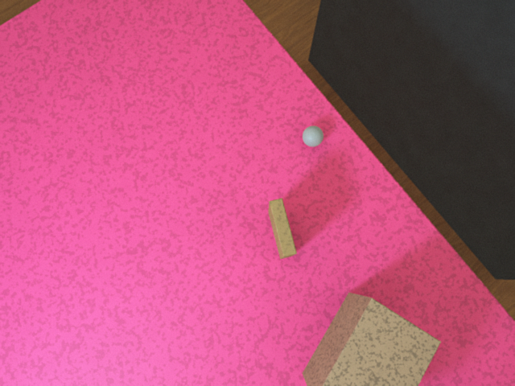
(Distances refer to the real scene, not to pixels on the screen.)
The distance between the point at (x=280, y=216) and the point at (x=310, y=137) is 12.1 centimeters.
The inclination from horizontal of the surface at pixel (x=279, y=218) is 1°.
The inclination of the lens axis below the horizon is 78°.
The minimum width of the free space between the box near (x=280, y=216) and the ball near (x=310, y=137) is 8.4 centimeters.
